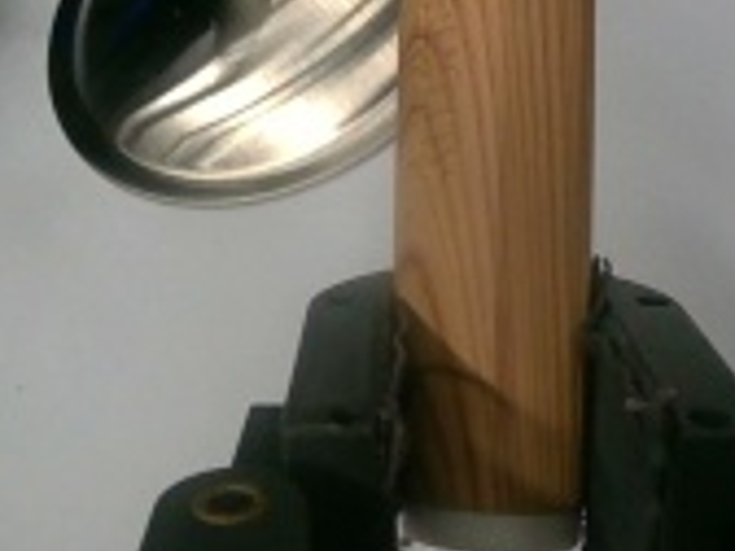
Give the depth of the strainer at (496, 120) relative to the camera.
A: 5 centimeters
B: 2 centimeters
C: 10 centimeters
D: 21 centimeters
C: 10 centimeters
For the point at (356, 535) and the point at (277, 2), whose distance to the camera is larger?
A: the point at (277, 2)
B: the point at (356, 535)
A: the point at (277, 2)
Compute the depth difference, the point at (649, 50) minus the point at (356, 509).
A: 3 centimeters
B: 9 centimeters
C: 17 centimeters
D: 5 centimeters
C: 17 centimeters
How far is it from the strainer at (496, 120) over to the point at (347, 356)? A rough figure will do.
3 centimeters
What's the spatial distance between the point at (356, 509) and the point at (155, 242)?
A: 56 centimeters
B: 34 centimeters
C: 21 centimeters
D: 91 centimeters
C: 21 centimeters
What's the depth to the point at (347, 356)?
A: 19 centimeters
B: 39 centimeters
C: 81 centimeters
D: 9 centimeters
D: 9 centimeters
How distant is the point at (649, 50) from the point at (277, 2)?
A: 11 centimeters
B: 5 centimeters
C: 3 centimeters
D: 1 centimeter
A: 11 centimeters
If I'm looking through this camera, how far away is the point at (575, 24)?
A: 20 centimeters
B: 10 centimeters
B: 10 centimeters
